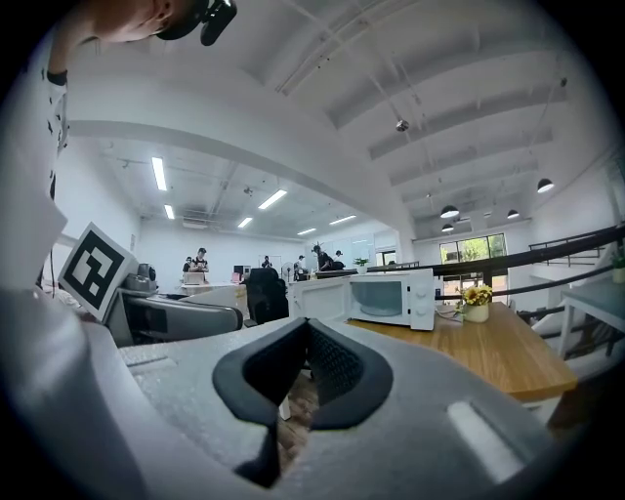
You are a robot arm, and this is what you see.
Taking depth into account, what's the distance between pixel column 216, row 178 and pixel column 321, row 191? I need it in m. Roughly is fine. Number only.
2.94
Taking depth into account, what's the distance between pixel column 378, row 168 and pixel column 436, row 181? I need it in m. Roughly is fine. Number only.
1.87
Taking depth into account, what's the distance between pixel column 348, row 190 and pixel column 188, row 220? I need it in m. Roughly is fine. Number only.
5.76
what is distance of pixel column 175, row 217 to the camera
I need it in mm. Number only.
4350
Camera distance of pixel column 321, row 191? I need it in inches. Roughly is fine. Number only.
82
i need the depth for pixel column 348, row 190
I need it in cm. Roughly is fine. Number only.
227
